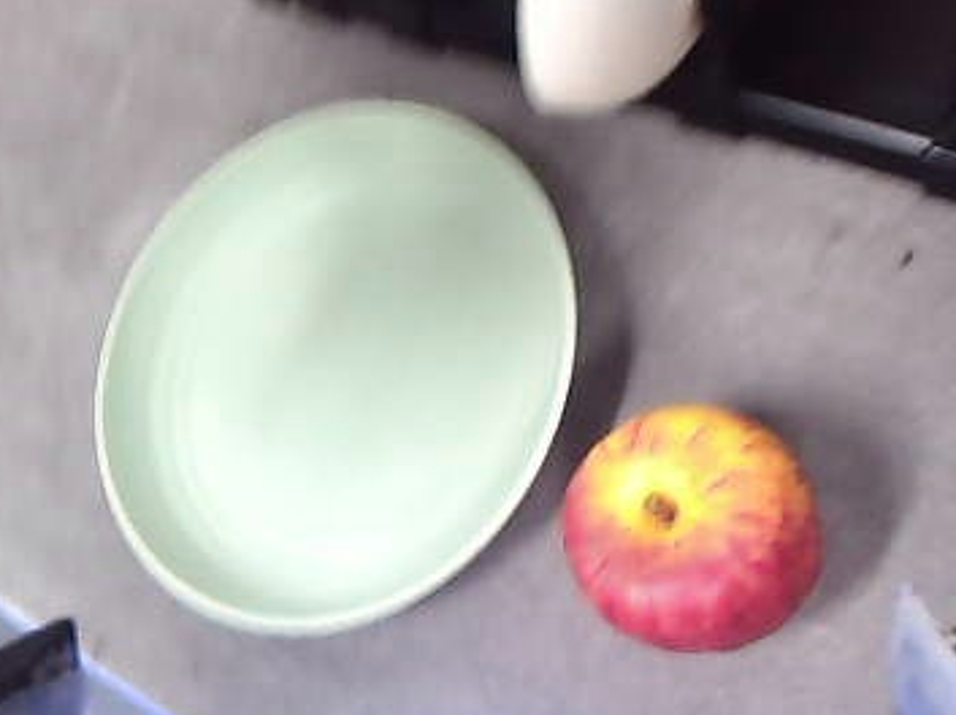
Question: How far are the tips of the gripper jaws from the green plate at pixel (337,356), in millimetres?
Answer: 336

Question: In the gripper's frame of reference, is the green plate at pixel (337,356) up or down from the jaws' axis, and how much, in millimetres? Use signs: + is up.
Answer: -72

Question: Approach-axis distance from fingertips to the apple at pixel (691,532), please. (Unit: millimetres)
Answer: 185

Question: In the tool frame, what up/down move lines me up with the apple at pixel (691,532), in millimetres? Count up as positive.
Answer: -78

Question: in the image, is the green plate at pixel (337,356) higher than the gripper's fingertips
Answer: yes

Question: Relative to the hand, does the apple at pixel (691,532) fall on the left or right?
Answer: right

